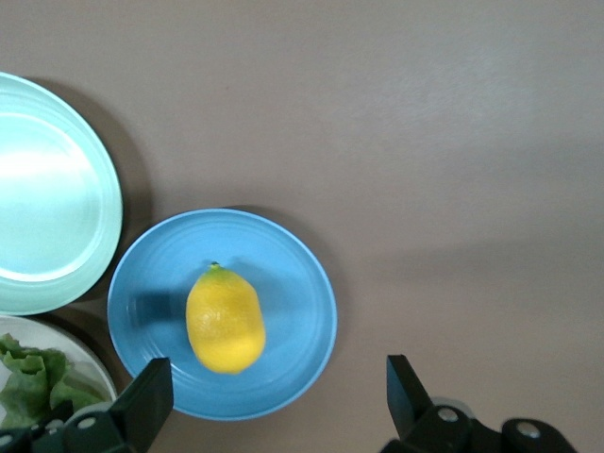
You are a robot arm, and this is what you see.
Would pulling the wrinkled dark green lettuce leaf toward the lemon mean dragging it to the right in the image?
yes
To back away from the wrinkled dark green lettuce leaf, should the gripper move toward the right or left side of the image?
right
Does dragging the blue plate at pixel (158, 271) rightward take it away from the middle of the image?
no
